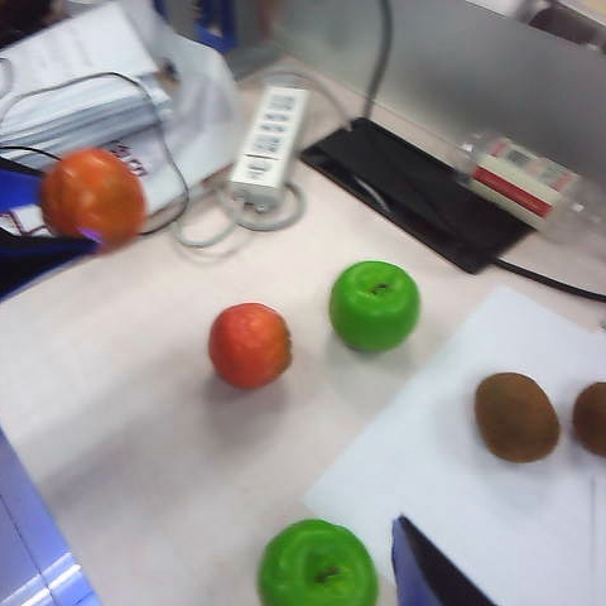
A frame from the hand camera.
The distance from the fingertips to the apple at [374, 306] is 41.7 centimetres.
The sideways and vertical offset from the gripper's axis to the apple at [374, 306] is 13.2 centimetres right and 17.6 centimetres down.
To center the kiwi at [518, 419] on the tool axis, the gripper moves 22.8 centimetres right and 22.3 centimetres down.
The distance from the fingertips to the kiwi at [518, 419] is 41.6 centimetres.
